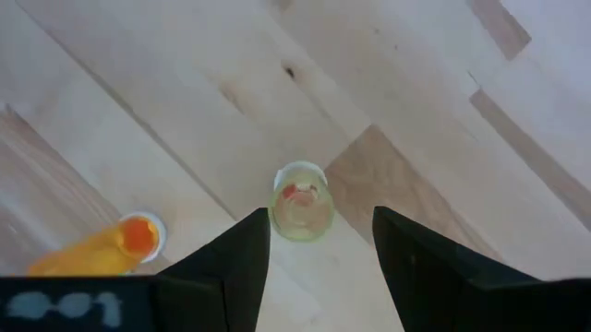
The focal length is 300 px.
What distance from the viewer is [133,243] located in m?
0.153

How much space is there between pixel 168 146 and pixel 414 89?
13.3 cm

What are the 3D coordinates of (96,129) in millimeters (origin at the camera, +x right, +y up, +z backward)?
(-109, 21, -161)

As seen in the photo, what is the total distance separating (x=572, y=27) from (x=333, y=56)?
121 millimetres

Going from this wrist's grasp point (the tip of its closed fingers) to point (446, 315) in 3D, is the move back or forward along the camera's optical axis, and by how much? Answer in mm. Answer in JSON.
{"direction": "back", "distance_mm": 46}

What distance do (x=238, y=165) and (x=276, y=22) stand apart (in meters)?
0.077

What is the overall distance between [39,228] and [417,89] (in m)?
0.221

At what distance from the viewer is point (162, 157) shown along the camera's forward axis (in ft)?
0.529

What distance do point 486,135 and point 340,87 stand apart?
81 mm

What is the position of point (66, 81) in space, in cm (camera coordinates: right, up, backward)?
(-12.4, 4.7, -15.9)

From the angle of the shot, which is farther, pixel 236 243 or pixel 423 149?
pixel 423 149

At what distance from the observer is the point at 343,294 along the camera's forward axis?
6.54 inches

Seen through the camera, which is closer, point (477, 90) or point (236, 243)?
point (236, 243)

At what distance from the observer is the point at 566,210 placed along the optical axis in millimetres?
159

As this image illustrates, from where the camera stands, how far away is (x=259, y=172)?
0.161 m

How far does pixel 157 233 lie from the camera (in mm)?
161

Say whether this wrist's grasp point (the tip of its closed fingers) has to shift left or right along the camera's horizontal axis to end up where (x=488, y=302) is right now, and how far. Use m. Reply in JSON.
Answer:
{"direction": "right", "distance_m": 0.023}

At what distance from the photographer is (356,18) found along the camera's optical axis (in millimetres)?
152

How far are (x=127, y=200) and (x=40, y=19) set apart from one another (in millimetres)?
105

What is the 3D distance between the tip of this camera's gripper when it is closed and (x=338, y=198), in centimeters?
5.3

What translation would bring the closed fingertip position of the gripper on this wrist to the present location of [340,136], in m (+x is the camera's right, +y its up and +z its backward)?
(0.012, 0.036, -0.048)

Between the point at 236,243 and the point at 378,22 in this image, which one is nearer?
the point at 236,243

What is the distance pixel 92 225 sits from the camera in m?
0.166

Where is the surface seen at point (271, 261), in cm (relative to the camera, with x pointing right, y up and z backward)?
(-1.5, -5.1, -16.5)

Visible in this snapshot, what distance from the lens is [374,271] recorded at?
16.5cm
